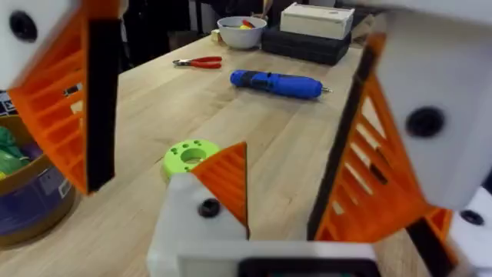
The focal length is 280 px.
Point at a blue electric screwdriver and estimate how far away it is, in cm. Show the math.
Pixel: (278, 83)
Edge pixels: (229, 76), (323, 90)
Span in pixels = √((323 − 229)² + (90 − 76)²) = 95 px
Physical span ≈ 21.1 cm
Depth = focal length × physical span ÷ span in pixels = 280 × 21.1 ÷ 95 = 62.2 cm
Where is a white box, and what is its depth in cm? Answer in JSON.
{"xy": [317, 19], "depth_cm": 77.5}
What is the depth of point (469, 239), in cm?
12.7
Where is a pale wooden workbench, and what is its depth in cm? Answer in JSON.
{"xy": [307, 146], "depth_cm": 47.7}
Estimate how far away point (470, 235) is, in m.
0.129
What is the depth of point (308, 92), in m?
0.589
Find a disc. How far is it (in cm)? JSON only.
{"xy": [190, 155], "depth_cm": 43.6}
